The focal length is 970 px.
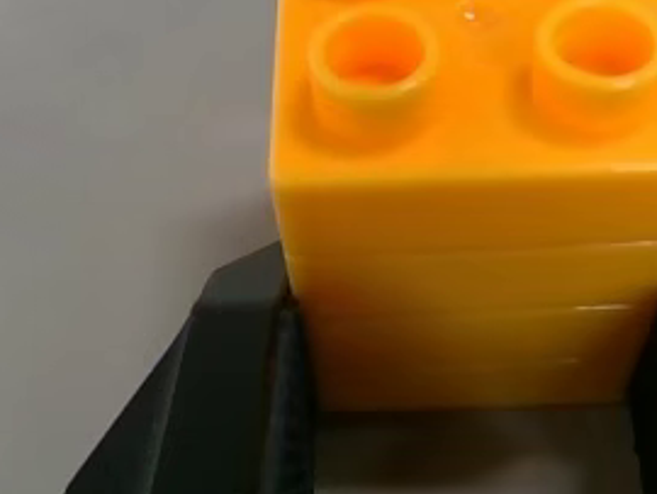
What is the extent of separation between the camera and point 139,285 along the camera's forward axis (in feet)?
0.34

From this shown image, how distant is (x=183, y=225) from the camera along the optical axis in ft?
0.35

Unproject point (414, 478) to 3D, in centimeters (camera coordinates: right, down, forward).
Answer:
(0.8, 2.1, 8.9)

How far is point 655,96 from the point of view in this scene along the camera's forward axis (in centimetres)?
7.4

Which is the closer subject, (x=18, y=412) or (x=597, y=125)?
(x=597, y=125)

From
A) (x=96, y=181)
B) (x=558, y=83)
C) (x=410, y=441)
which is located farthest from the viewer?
(x=96, y=181)

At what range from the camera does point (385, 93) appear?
70 millimetres

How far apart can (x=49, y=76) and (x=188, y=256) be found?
36mm

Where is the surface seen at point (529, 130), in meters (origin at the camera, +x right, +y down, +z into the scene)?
(0.015, -0.009, 0.073)

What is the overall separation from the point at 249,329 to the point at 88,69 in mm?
57

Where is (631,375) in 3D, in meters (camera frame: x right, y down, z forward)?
(0.029, 0.012, 0.091)

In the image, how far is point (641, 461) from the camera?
8.7 cm

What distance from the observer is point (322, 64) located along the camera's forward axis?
2.85 inches

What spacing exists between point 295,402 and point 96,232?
0.04 meters

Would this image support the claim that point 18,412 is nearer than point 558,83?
No

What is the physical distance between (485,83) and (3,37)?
0.252ft

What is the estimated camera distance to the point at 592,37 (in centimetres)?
7.6

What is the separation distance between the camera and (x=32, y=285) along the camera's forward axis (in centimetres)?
10.5

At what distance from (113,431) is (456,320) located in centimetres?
3.1

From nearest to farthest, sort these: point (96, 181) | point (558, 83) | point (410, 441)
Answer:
point (558, 83)
point (410, 441)
point (96, 181)

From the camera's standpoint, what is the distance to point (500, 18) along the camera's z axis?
0.262ft
